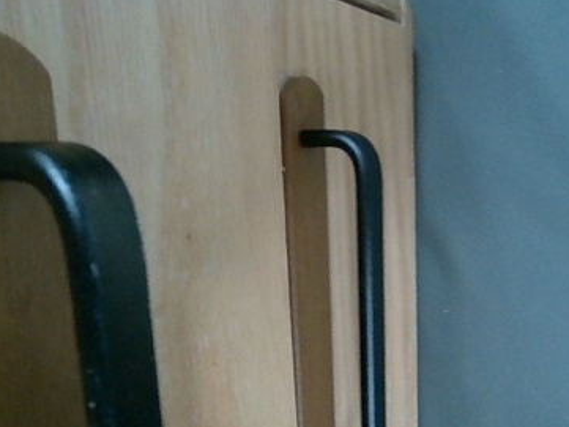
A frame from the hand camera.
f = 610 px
Q: Let me know whether the surface at (152,271) is farther from the camera than 0.3 metres.
A: no
Q: How far is the surface at (18,328) away from the surface at (412,364)?
A: 0.284 metres
Q: Say the depth of the surface at (166,126).
A: 0.190 metres
Q: Need depth of the surface at (144,319) from the camera.
A: 0.111 metres
Q: The surface at (103,128) nearer to the lens than the surface at (412,364)?
A: yes
Q: Does the surface at (196,325) appear closer to the camera than the surface at (18,328) in this picture?
A: no
